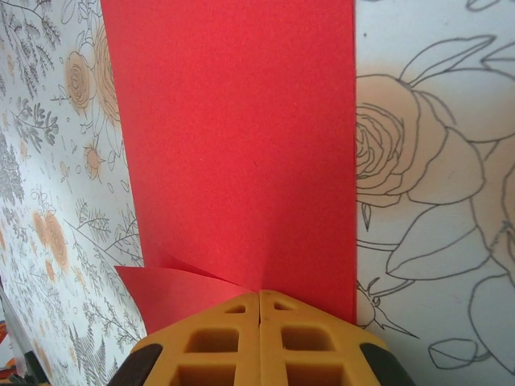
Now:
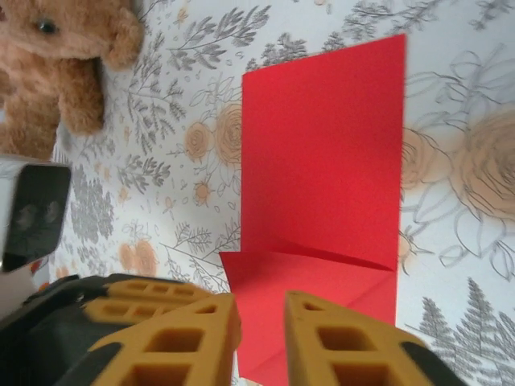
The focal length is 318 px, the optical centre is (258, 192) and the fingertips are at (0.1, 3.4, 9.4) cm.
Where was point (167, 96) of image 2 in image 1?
[37, 7]
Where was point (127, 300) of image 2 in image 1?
out of view
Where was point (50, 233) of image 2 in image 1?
out of view
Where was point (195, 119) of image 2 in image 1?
[71, 46]
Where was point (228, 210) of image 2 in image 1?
[121, 191]
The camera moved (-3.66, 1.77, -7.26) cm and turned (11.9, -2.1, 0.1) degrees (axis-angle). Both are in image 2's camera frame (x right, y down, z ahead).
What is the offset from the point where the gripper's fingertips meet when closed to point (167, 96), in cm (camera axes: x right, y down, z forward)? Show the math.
Match in image 1: (37, 7)
Lens distortion: small
Corrected for the turn = (37, 7) rotated by (-11.9, 2.1, -0.1) degrees = (72, 90)
Parallax in x = 72 - 167 = -95 px
Pixels from centre = 72 - 258 = -186 px
Depth = (focal length × move right - pixels from centre × move ahead) / parallax = (318 × (-3.66) - (-186) × (-7.26)) / (-95) = (-1163.88 - 1350.36) / (-95) = -2514.24 / (-95) = 26.5 cm
Right of the camera = (x - centre x) × depth / focal length = (167 - 258) × 26.5 / 318 = -7.6 cm
Down from the camera = (y - centre y) × depth / focal length = (96 - 192) × 26.5 / 318 = -8.0 cm
From the fingertips = (right, down, depth) - fingertips = (-7.6, -8.0, 26.5) - (0.1, 3.4, 9.4) = (-7.7, -11.4, 17.1) cm
Would closing now pinch that exact spot? no
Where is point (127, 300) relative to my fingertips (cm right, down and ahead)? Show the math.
Match in image 1: out of view, so can't triangulate
Depth ≈ 14.6 cm
Right of the camera = (x - centre x) × depth / focal length = (127 - 258) × 14.6 / 318 = -6.0 cm
Down from the camera = (y - centre y) × depth / focal length = (300 - 192) × 14.6 / 318 = 5.0 cm
From the fingertips = (right, down, depth) - fingertips = (-6.0, 5.0, 14.6) - (0.1, 3.4, 9.4) = (-6.1, 1.6, 5.2) cm
Would closing now pinch that exact spot? no
